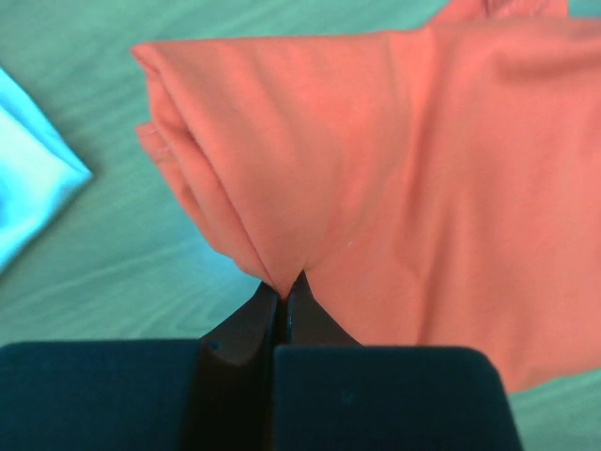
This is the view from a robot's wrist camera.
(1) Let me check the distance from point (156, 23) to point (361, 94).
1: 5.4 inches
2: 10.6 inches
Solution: 1
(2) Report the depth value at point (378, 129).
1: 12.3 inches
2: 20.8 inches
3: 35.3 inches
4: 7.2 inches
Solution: 4
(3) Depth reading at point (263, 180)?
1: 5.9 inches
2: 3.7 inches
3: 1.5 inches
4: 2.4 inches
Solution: 1
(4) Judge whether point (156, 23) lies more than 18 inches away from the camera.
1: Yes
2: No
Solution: 2
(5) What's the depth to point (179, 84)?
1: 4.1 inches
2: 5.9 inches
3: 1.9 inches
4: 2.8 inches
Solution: 2
